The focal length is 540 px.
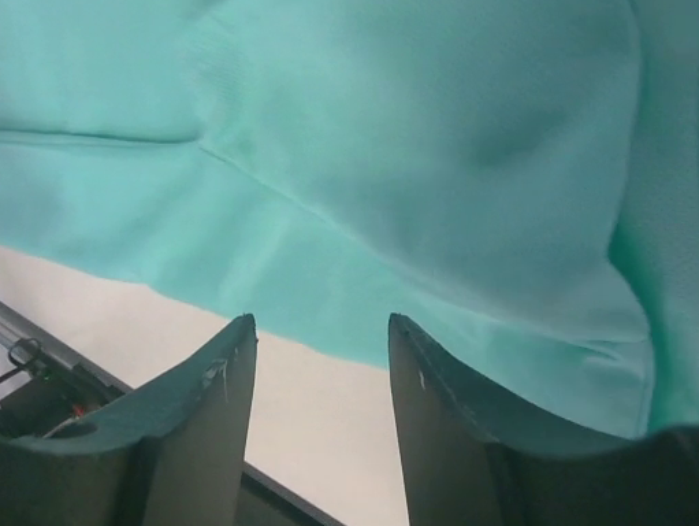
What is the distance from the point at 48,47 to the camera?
28.4 centimetres

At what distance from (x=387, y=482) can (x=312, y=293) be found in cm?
12.6

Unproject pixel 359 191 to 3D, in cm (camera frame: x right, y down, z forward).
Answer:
(0.3, -2.6, 19.4)

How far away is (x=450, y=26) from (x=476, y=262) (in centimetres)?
7.3

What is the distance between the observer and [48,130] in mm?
332

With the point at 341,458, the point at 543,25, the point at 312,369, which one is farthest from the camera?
the point at 341,458

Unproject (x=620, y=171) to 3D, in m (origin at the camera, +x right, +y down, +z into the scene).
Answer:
(0.070, -0.023, 0.140)

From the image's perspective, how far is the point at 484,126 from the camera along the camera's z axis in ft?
0.51

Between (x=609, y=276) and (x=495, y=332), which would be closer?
(x=609, y=276)

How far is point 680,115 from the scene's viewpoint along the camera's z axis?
12.9 cm

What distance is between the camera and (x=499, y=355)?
189 mm

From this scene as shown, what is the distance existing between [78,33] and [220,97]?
10.4 centimetres

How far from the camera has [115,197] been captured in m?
0.31

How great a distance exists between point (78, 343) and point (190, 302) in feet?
0.92

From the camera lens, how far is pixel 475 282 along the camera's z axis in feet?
0.60

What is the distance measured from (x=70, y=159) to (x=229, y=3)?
18.2 cm

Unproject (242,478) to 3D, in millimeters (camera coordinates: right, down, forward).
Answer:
(-87, 176, 430)

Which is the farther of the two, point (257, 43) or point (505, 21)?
point (257, 43)

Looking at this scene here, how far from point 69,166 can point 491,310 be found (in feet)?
0.91

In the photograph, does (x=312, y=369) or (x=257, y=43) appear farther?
(x=312, y=369)

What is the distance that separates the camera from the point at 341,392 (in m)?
0.28

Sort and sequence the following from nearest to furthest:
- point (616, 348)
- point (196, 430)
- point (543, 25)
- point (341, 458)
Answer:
point (196, 430)
point (543, 25)
point (616, 348)
point (341, 458)

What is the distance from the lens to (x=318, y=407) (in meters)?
0.30
